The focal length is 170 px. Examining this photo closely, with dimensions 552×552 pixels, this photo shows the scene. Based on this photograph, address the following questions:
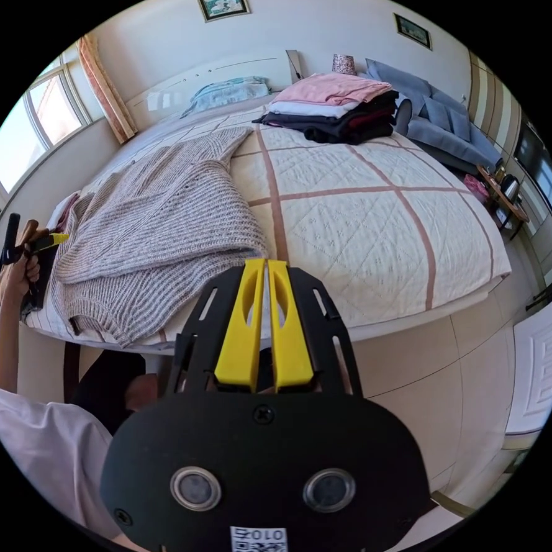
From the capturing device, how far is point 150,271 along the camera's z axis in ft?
0.600

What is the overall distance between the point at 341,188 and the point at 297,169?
0.276 ft

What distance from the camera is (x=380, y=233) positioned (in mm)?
177

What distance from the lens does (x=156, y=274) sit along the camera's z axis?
180 mm

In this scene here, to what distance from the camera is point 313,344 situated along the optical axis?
7.0cm

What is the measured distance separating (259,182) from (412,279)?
24.6cm

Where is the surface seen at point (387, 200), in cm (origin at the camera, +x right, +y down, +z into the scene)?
(14.9, -10.2, 19.6)

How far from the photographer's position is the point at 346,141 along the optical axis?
293 mm

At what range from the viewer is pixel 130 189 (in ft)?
1.054

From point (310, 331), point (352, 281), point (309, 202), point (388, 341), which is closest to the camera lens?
point (310, 331)

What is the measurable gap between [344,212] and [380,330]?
155mm

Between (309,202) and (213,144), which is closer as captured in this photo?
(309,202)

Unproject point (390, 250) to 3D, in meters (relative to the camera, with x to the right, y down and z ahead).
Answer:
(0.127, -0.029, 0.169)

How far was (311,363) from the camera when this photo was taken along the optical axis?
0.064 meters

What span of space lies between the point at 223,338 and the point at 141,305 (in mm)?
183

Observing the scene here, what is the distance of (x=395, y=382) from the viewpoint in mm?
523

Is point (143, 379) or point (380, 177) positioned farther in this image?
point (143, 379)

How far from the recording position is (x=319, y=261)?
177mm

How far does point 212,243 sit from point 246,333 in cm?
12.6

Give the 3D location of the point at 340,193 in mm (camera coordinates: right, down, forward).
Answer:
(87, -111, 212)

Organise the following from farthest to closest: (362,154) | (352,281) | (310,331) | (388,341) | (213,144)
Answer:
(388,341), (213,144), (362,154), (352,281), (310,331)

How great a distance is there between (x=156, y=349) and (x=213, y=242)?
213 millimetres

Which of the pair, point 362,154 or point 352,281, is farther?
point 362,154
